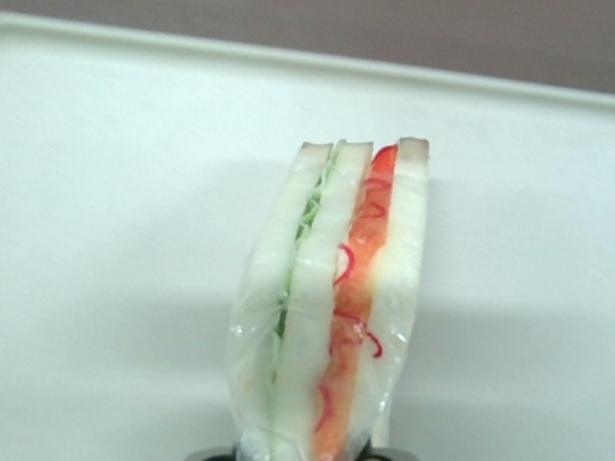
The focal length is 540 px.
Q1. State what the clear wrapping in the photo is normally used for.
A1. Covering food to keep it fresh

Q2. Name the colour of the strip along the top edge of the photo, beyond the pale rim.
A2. Greyish brown

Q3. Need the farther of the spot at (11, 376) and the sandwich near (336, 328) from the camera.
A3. The spot at (11, 376)

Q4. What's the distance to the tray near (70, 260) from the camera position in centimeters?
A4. Approximately 23.8 cm

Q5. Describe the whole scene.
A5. A sandwich in clear plastic wrapping, with green and orange-red fillings between pale slices, is seen against a plain white tray-like surface with a raised rim. Small dark tips, probably the gripper's, show at the bottom edge on either side of it. A greyish-brown surface is visible beyond the rim at the top.

